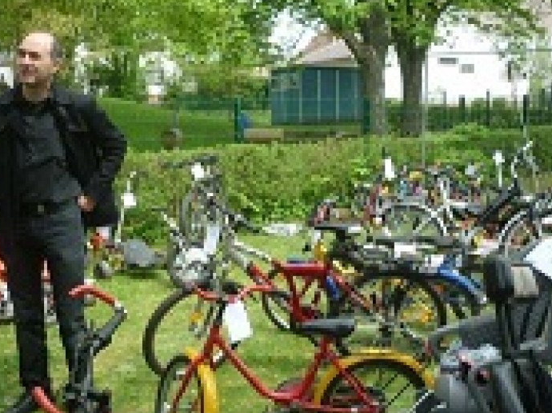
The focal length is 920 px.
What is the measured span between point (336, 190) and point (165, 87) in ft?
69.4

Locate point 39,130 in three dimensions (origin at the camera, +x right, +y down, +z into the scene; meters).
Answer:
(-1.10, -0.35, 4.24)

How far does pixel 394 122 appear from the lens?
16089 millimetres

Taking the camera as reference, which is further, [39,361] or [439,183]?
[439,183]

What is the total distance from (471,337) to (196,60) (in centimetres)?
1578

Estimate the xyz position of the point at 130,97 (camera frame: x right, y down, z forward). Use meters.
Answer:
(-5.36, -4.03, 33.85)

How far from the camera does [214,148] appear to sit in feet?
36.0

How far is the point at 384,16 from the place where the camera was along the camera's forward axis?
16217mm

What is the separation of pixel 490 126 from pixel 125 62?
24049 millimetres

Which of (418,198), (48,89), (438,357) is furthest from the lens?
(418,198)

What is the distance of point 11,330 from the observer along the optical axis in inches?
252

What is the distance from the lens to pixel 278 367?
5.45 metres

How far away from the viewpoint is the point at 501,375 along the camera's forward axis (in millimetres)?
1944

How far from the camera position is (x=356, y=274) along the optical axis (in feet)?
17.8

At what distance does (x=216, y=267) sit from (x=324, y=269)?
0.61 m

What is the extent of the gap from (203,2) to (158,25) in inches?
187

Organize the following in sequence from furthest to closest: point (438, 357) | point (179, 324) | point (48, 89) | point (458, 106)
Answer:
point (458, 106) > point (179, 324) > point (48, 89) > point (438, 357)

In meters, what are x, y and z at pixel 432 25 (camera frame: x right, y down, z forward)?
(2.90, -3.36, 17.28)

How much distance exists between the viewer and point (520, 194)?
7794 millimetres

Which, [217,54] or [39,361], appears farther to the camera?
[217,54]

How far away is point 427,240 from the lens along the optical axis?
18.3 ft

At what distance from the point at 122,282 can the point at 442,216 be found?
2868 millimetres

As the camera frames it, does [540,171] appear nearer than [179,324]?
No
